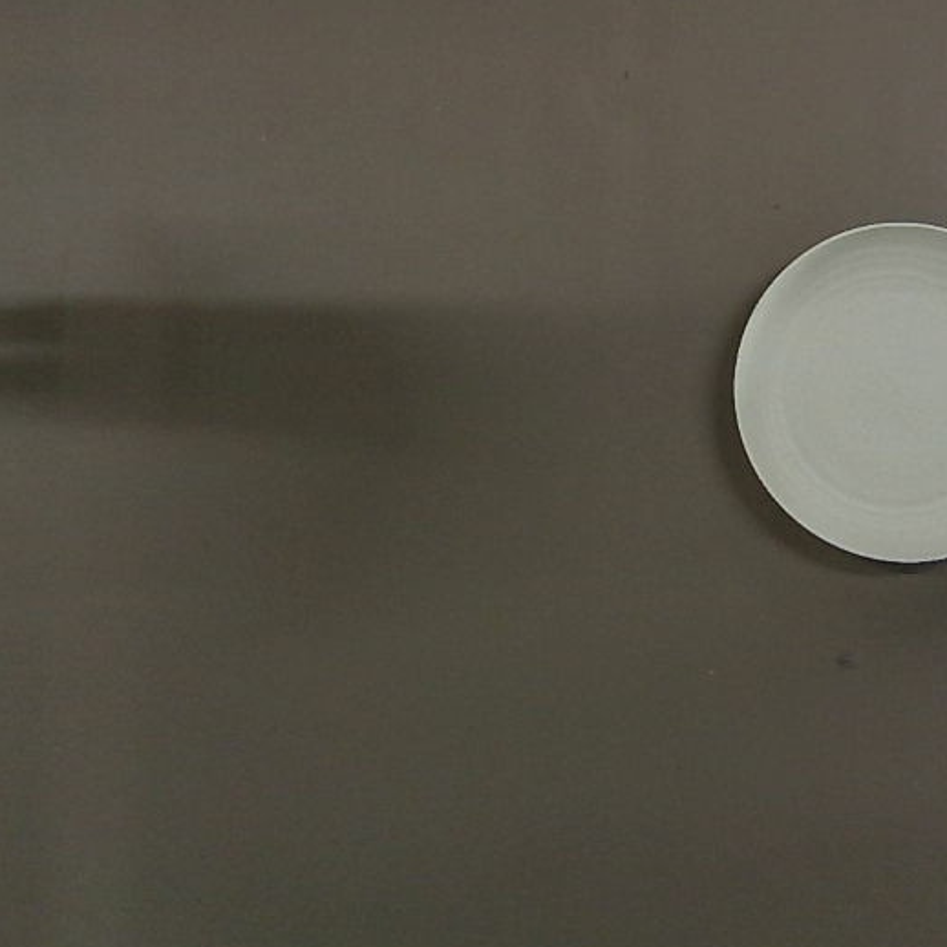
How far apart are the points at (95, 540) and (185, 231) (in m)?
0.219
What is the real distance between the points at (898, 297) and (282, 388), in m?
0.424
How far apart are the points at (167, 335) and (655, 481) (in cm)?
34.8
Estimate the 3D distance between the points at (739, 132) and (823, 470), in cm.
24.1
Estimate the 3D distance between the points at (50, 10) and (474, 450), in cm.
43.2
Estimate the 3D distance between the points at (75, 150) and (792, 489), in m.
0.546
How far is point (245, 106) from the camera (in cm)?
88.0
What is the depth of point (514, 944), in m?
0.814
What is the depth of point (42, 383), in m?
0.849
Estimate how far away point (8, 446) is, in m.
0.843
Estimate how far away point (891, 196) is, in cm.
87.3
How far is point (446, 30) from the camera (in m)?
0.886
